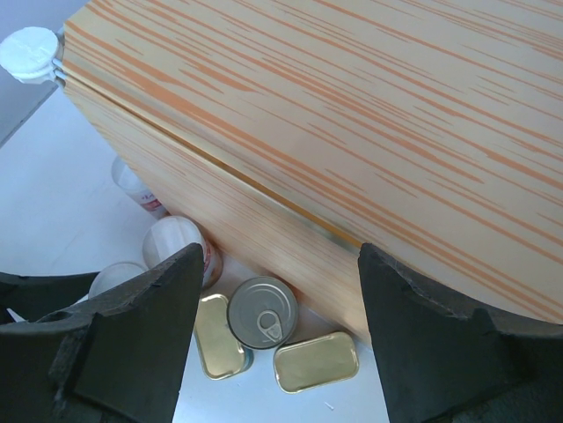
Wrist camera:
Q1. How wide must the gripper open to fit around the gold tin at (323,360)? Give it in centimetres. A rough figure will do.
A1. About 5 centimetres.

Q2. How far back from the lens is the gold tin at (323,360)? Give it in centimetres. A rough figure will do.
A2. About 39 centimetres.

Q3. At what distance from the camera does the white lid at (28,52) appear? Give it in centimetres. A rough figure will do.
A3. About 21 centimetres.

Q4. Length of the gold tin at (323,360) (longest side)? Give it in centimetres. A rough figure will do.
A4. About 9 centimetres.

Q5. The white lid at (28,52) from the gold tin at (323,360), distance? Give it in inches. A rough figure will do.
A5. About 15 inches.

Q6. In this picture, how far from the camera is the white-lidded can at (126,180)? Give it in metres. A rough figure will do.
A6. About 0.40 metres.

